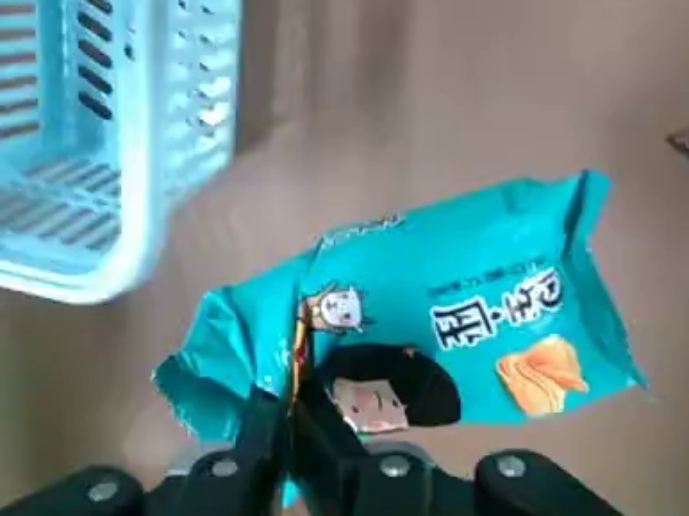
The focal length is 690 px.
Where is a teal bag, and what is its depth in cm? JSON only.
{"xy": [464, 309], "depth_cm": 13.5}
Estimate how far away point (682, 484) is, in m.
0.566
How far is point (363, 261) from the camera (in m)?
0.142
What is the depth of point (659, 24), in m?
0.479
